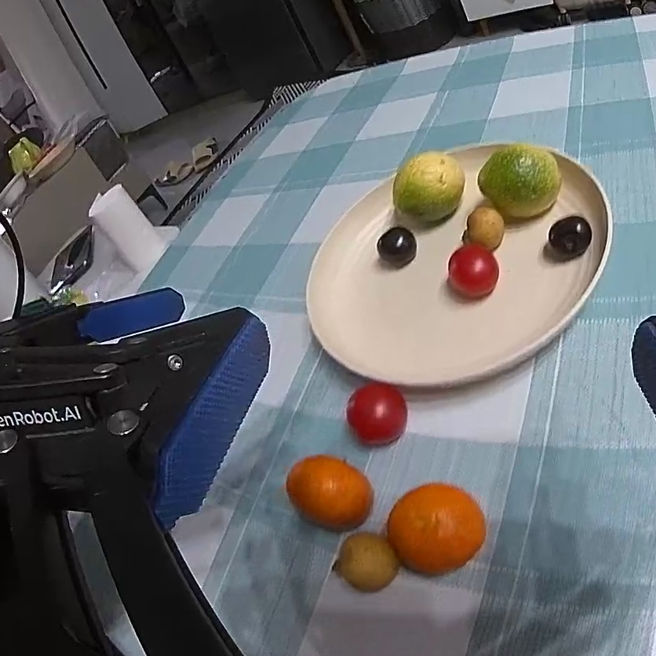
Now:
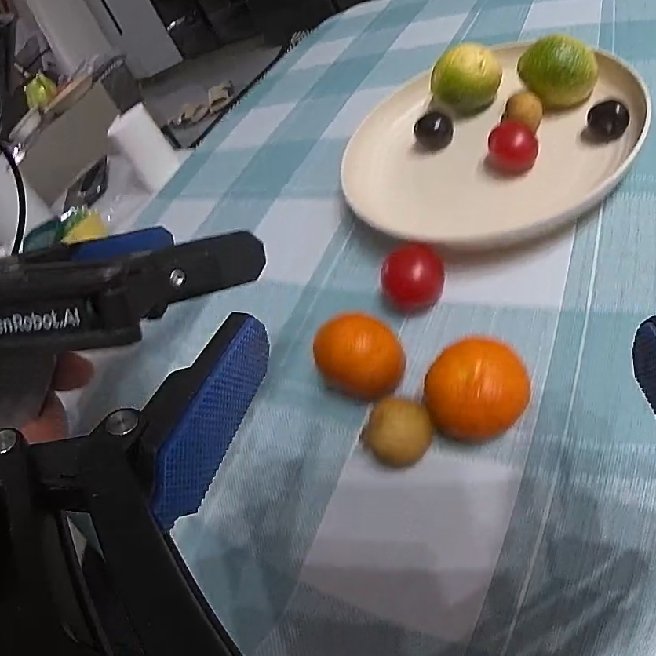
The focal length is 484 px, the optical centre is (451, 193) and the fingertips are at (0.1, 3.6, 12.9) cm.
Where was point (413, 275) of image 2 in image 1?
[377, 413]
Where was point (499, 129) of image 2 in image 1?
[459, 252]
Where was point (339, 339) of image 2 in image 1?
[309, 481]
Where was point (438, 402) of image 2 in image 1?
[400, 542]
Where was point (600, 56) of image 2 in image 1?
[563, 161]
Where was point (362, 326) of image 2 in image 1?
[329, 469]
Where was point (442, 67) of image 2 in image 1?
[403, 179]
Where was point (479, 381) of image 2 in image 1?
[435, 529]
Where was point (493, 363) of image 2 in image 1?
[449, 511]
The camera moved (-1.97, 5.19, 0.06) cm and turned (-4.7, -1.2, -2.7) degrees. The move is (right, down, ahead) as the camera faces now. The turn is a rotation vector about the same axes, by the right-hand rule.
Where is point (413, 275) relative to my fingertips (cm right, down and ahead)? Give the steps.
Match in image 1: (377, 413)
Lens distortion: too large to triangulate
Depth: about 23.1 cm
Right of the camera = (x - centre x) * depth / focal length = (413 - 451) * 23.1 / 484 = -1.8 cm
Down from the camera = (y - centre y) * depth / focal length = (275 - 193) * 23.1 / 484 = 3.9 cm
Offset = (right, down, depth) - fingertips = (-1.8, 3.9, 23.1) - (0.1, 3.6, 12.9) = (-1.9, 0.3, 10.2) cm
Between the fingers? no
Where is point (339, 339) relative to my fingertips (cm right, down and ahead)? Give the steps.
Match in image 1: (309, 481)
Lens distortion: too large to triangulate
Depth: about 19.7 cm
Right of the camera: about -4.8 cm
Down from the camera: about 6.3 cm
Offset = (right, down, depth) - fingertips = (-4.8, 6.3, 19.7) - (0.1, 3.6, 12.9) = (-4.9, 2.7, 6.8) cm
Between the fingers? no
